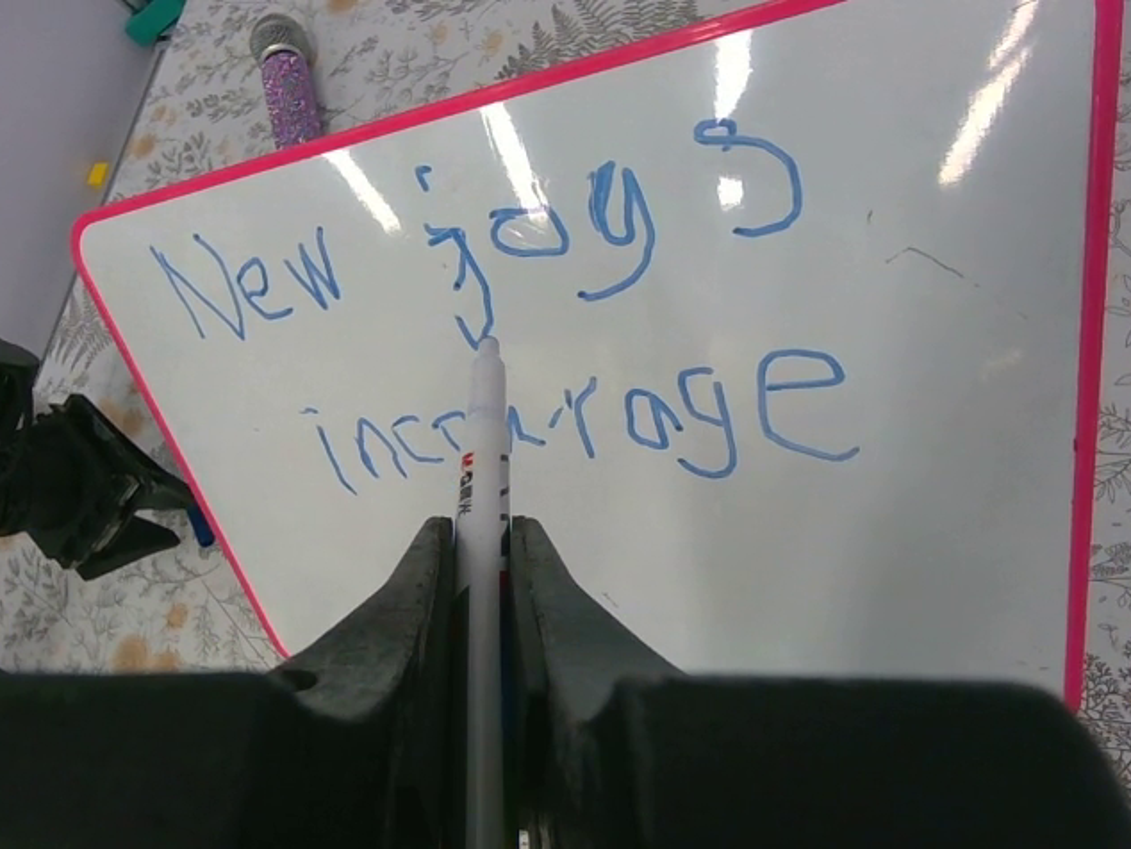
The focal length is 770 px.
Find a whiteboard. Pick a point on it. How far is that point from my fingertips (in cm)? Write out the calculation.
Where the fingertips would meet: at (483, 532), depth ~ 14.9 cm
Whiteboard: at (766, 245), depth ~ 25.8 cm
Forward = object depth - fingertip depth = 25.8 - 14.9 = 10.9 cm
Right of the fingertips ~ 9.4 cm
Down from the fingertips ~ -8.3 cm
Total distance = sqrt(forward**2 + right**2 + down**2) = sqrt(10.9**2 + 9.4**2 + (-8.3)**2) = 16.6 cm
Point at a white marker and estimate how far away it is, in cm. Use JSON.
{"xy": [482, 462], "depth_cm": 14.0}
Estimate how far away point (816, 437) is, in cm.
28.7
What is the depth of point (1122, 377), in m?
0.360
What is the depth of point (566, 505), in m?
0.347
